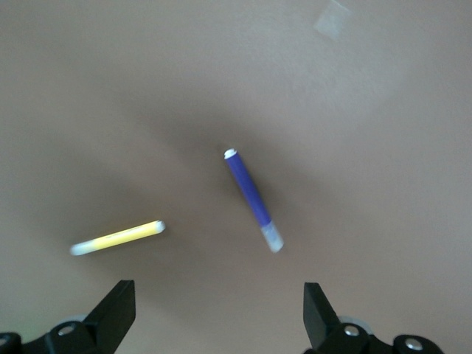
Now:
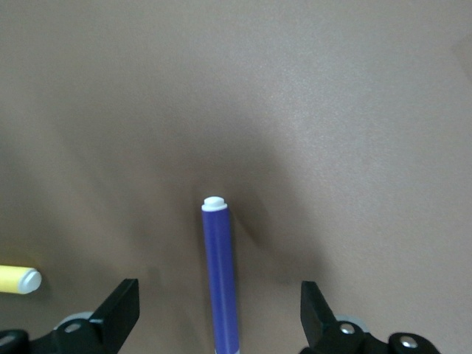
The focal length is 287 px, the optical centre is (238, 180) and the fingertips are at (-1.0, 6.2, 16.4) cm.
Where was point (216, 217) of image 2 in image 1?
[233, 160]
